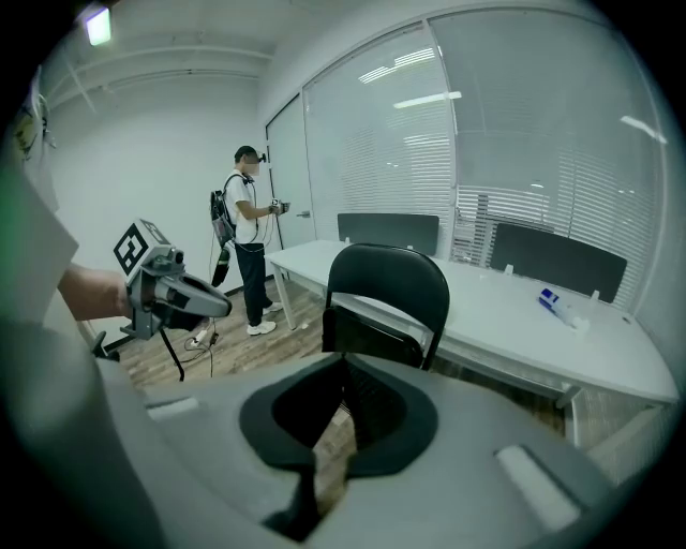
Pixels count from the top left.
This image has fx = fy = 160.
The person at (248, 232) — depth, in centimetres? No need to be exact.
120cm
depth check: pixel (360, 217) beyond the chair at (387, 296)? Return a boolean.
True
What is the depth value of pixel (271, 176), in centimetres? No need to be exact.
193cm
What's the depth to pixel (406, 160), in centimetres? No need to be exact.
80cm
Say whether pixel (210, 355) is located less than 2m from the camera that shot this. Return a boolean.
True
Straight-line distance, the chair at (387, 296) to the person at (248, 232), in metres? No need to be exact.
1.25m
